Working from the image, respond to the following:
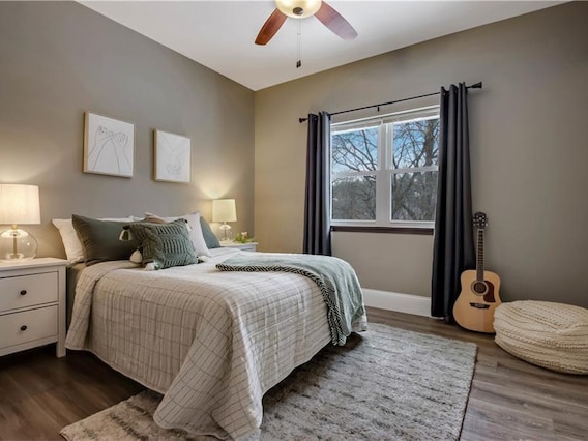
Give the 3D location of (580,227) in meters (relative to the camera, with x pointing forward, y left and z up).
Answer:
(2.40, -2.31, -0.06)

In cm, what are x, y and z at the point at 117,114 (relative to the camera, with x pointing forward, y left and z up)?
(290, 163, 98)

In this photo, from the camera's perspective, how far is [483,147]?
281 centimetres

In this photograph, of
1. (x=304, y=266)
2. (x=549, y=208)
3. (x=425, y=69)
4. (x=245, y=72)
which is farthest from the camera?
(x=245, y=72)

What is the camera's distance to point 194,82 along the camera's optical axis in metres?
3.58

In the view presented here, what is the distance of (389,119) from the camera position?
336 cm

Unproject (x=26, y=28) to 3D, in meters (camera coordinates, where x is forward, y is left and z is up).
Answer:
(2.35, 1.98, 1.43)

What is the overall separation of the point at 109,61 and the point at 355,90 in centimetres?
250

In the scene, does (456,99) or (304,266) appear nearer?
(304,266)

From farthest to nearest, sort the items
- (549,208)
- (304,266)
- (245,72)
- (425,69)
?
(245,72)
(425,69)
(549,208)
(304,266)

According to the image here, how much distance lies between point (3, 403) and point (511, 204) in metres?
3.77

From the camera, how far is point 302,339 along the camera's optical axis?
177 cm

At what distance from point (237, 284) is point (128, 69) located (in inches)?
101

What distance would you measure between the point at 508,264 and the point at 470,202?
0.65m

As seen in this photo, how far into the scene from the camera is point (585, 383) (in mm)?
1757

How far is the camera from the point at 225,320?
1.34 meters

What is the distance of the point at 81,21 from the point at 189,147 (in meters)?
1.36

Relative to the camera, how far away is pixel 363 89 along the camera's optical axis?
350cm

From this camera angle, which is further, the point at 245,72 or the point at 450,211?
the point at 245,72

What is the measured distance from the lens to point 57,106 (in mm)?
2520

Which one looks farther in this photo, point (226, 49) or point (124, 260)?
point (226, 49)

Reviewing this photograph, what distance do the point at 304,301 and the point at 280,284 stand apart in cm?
20

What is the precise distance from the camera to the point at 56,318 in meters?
2.15
